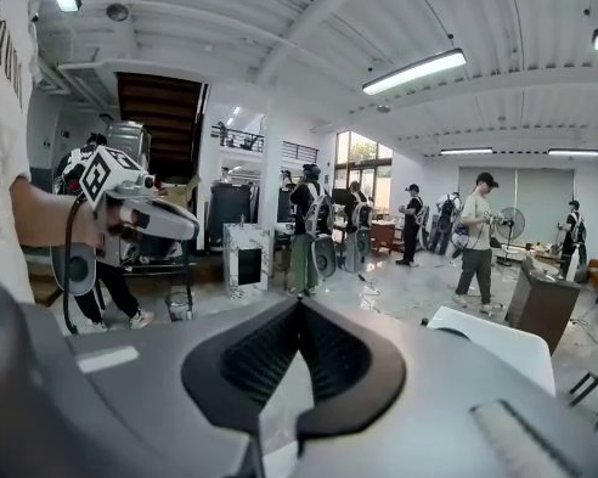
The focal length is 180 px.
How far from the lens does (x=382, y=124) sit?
3.268 m

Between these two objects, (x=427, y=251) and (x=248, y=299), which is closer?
(x=248, y=299)

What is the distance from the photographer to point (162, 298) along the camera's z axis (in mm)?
1814

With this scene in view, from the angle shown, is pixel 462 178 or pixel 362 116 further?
pixel 462 178

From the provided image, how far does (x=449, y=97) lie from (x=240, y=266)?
351.6 centimetres

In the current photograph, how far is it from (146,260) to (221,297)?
3.140 ft

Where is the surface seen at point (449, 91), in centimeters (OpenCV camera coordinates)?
(201.5, -185.7, 149.3)

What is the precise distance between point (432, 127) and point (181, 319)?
517.0 cm

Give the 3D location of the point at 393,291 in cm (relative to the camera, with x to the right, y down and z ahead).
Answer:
(135.2, 79.1, 248.4)

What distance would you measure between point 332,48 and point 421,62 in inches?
38.81

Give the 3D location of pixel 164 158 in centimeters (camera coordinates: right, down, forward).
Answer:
(-265.9, -147.5, 288.4)

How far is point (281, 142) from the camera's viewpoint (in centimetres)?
238.8

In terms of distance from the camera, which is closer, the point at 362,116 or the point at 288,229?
the point at 288,229

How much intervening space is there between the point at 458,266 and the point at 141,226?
495.0 cm

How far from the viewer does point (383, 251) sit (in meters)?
4.508

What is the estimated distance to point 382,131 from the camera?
142.72 inches

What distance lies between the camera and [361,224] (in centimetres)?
293.4

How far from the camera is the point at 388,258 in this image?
13.094 ft

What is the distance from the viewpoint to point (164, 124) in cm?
231.4

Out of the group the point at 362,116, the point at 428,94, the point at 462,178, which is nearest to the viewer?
the point at 428,94

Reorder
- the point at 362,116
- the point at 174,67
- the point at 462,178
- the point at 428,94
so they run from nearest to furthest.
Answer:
the point at 174,67 < the point at 428,94 < the point at 362,116 < the point at 462,178

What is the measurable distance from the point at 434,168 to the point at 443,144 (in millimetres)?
1186

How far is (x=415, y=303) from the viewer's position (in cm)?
214.6
